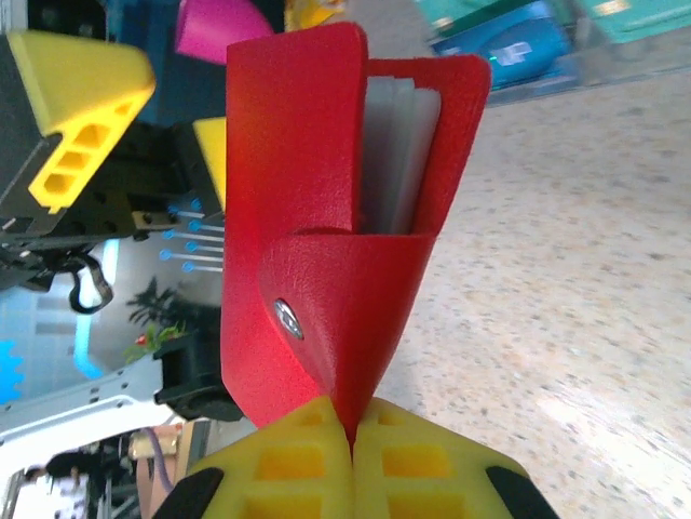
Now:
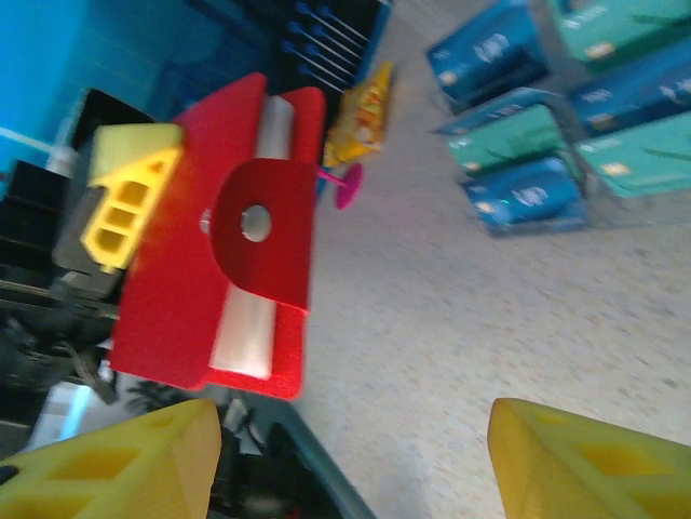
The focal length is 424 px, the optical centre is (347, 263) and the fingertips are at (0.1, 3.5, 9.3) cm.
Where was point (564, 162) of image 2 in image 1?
[551, 7]
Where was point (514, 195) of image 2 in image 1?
[494, 53]
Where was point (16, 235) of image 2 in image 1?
out of view
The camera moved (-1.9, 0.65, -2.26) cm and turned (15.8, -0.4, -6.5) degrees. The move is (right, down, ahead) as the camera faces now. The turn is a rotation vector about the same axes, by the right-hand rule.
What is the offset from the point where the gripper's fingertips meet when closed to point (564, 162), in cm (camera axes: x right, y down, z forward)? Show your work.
In image 1: (551, 7)
Lens distortion: small
Corrected for the turn = (551, 7) rotated by (-15.8, 0.4, 6.5) degrees = (551, 167)
Disparity in x = 551 − 564 = -13 px
Pixels from centre = 551 − 347 = 204 px
Depth = (focal length × move right − pixels from centre × move ahead) ÷ disparity = (424 × (-1.9) − 204 × (-2.26)) ÷ (-13) = (-805.6 − (-461.04)) ÷ (-13) = -344.56 ÷ (-13) = 26.5 cm
Right of the camera ≈ 13.7 cm
Down from the camera ≈ -6.4 cm
Offset = (right, down, depth) − fingertips = (13.7, -6.4, 26.5) − (0.1, 3.5, 9.3) = (13.6, -9.9, 17.2) cm
Between the fingers? no
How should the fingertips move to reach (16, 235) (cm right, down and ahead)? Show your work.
In image 1: out of view, so can't triangulate
Depth ≈ 18.3 cm
Right of the camera ≈ -14.5 cm
Down from the camera ≈ -1.3 cm
Offset = (right, down, depth) − fingertips = (-14.5, -1.3, 18.3) − (0.1, 3.5, 9.3) = (-14.6, -4.8, 9.0) cm
Between the fingers? no
